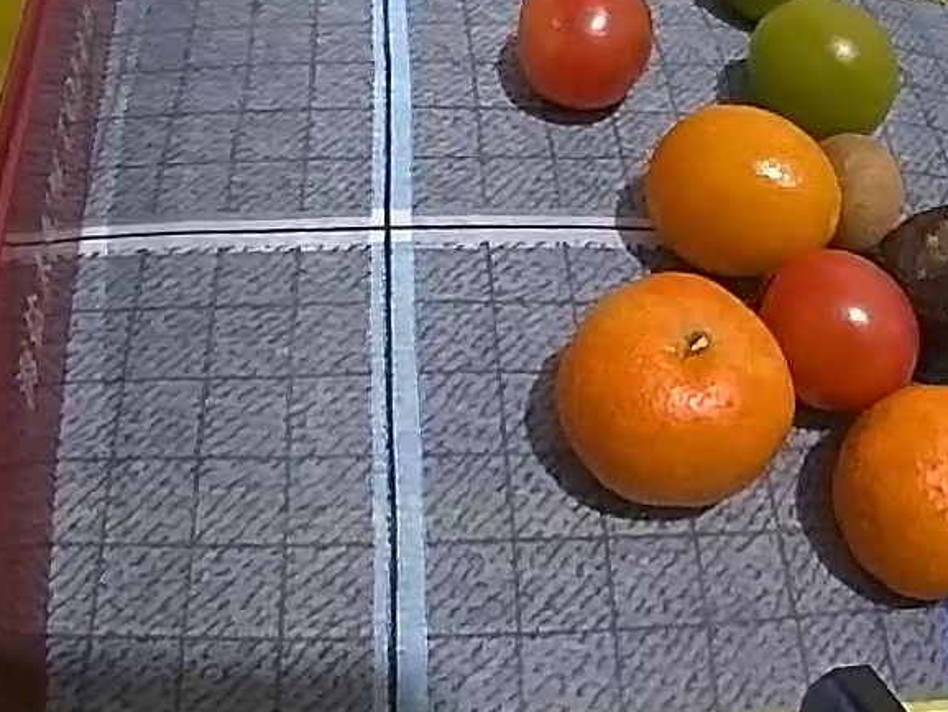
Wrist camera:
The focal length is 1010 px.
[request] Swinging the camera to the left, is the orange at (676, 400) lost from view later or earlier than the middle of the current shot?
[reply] Earlier
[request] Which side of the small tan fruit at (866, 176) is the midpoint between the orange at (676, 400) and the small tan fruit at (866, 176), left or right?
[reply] Left
